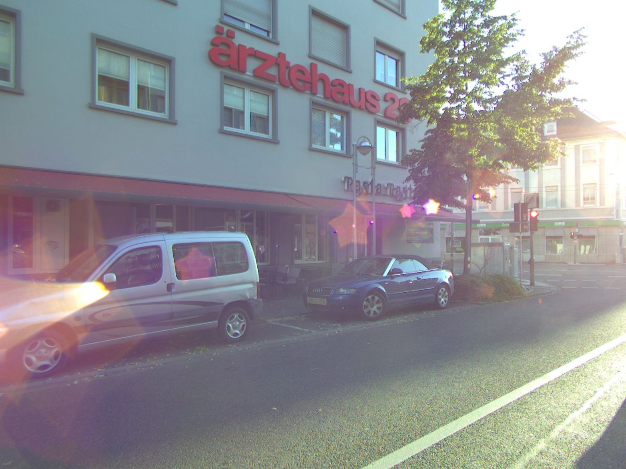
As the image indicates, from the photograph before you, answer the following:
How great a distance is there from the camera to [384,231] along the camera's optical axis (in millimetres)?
16056

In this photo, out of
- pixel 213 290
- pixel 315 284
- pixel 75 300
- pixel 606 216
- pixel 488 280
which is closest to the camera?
pixel 75 300

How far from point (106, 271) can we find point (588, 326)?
8214 millimetres

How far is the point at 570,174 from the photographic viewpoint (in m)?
38.1

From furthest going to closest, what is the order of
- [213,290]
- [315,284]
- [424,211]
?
[424,211] > [315,284] > [213,290]

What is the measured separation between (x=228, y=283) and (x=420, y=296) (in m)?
5.14

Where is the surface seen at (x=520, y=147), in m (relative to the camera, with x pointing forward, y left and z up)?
(11.32, -5.78, 2.34)

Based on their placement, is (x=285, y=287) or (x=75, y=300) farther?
(x=285, y=287)

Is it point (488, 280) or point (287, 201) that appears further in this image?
point (488, 280)

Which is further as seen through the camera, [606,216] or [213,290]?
[606,216]

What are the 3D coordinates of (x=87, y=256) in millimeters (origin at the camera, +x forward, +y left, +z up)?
(5064, 2981, -280)

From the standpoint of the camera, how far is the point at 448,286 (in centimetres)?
1050

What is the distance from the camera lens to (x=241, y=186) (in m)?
11.4

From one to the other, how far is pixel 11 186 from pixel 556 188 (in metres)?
42.8

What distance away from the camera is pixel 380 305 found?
8.50 m

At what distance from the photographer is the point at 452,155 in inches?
508

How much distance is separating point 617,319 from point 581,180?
35.7m

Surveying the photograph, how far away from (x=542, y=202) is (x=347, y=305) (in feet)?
124

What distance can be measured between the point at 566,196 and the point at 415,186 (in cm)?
3151

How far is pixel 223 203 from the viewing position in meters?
9.11

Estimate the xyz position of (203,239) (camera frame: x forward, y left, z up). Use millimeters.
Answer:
(6186, 1739, -80)

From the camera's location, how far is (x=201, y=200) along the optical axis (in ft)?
28.7

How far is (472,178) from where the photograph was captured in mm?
14405
